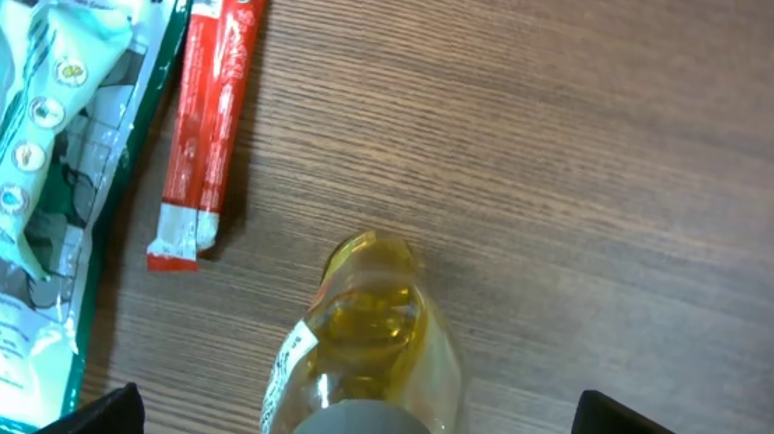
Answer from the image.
Which of the bottle @ column 363, row 427 or the red packet @ column 227, row 16 sits with a smaller gap to the image's upper border?
a) the red packet
b) the bottle
=> a
Making a two-panel strip of the red packet @ column 227, row 16 and the green package @ column 3, row 325 arranged as they are in the photo, which panel goes on the right, the green package @ column 3, row 325 or the red packet @ column 227, row 16?
a) the green package
b) the red packet
=> b
Suppose the image is cut down the middle and the two halves trade places. Would the red packet @ column 227, row 16 then sit in the left-hand half?
a) no
b) yes
=> a
Once the picture is given a quarter turn to the left, is the bottle @ column 363, row 427 positioned higher or lower than the green package @ column 3, row 325?
a) lower
b) higher
=> b
Reading the picture as a north-up map, is the green package @ column 3, row 325 further south than the red packet @ column 227, row 16?
a) no
b) yes
=> b
